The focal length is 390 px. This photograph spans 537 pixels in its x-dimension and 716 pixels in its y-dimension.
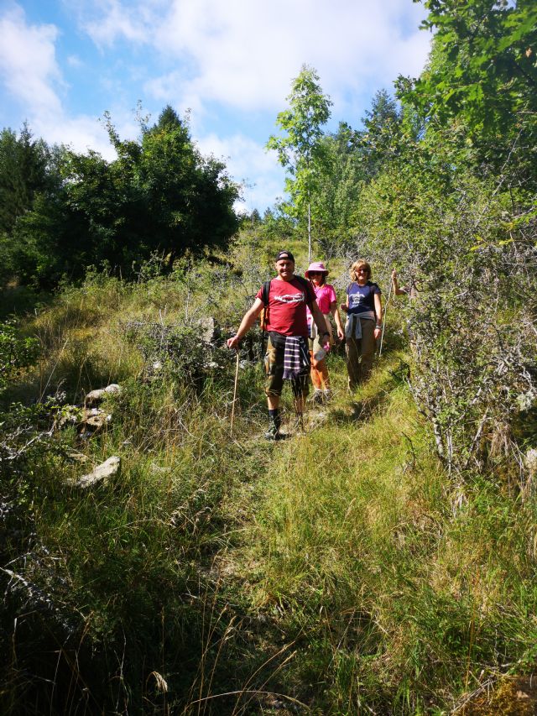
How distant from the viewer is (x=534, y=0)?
3.79m

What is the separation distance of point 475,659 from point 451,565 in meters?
0.51

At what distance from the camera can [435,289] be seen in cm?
345

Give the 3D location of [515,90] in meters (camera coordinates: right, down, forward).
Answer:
(2.72, -2.95, 4.32)

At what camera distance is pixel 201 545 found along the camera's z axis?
9.21 feet

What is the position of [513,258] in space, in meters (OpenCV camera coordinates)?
(2.54, -1.03, 4.06)

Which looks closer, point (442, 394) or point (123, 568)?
point (123, 568)

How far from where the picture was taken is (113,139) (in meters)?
13.8

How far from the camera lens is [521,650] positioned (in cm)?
181

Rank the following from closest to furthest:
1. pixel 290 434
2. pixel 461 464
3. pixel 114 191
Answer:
pixel 461 464 < pixel 290 434 < pixel 114 191

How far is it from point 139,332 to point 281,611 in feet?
15.8

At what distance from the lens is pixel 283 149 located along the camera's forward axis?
35.6 feet

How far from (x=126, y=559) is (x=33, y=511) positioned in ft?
2.17

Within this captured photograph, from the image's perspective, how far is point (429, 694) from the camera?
177 cm

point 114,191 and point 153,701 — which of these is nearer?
point 153,701

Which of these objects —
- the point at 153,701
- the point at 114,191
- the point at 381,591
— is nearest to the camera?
the point at 153,701

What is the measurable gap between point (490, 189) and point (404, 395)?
10.2 feet

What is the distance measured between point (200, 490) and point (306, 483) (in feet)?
2.81

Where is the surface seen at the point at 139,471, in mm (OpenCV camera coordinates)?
(-1047, 921, 3186)

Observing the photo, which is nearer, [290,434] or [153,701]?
[153,701]

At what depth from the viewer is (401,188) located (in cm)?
714

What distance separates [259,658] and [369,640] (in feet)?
1.91

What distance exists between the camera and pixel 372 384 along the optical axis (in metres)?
5.39
